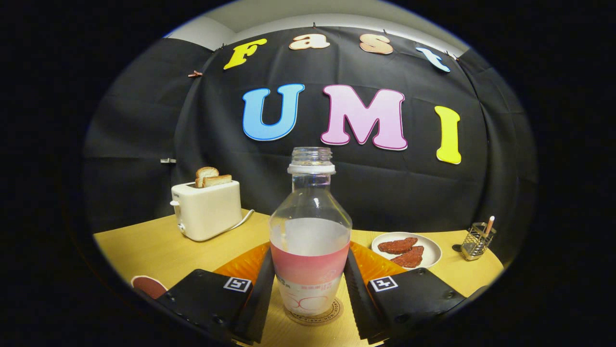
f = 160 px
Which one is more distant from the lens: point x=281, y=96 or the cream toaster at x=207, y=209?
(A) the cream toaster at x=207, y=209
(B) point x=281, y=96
B
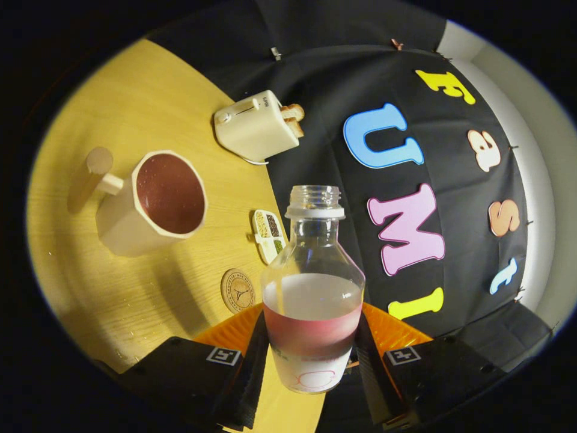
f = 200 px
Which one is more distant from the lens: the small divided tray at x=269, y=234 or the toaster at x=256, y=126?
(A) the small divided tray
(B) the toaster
A
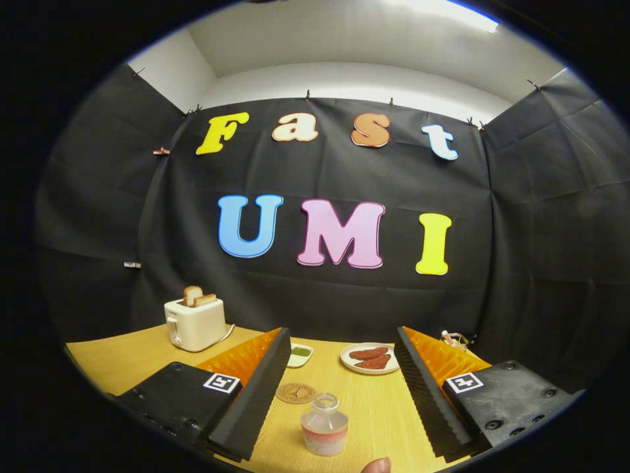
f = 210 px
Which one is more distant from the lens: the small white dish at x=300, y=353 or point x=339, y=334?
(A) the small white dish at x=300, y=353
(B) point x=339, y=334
B
